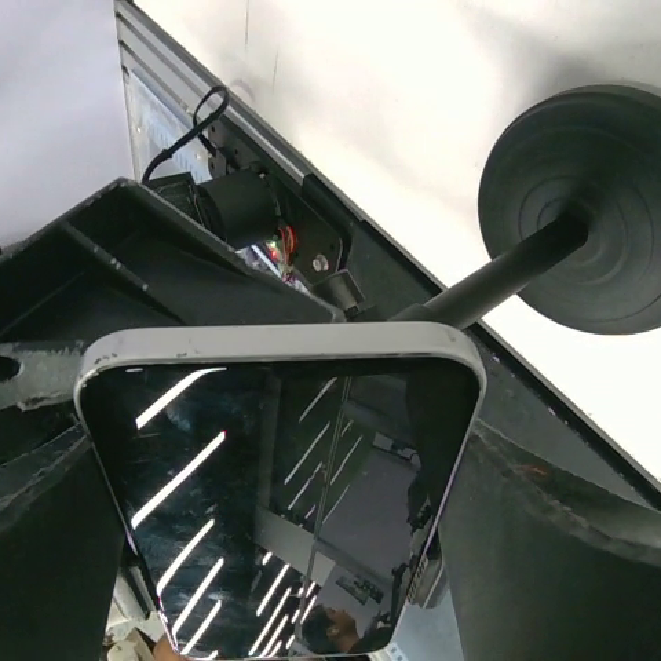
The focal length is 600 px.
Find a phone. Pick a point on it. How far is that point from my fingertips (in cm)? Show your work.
Where the fingertips would meet: at (289, 407), depth ~ 14.9 cm
Phone: at (278, 433), depth ~ 11.2 cm
Forward = object depth - fingertip depth = 11.2 - 14.9 = -3.7 cm
Right of the fingertips ~ -0.2 cm
Down from the fingertips ~ 0.1 cm
Distance = sqrt(forward**2 + right**2 + down**2) = sqrt((-3.7)**2 + (-0.2)**2 + 0.1**2) = 3.7 cm
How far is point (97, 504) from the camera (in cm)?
11.2
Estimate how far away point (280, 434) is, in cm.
11.2
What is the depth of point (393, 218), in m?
0.40
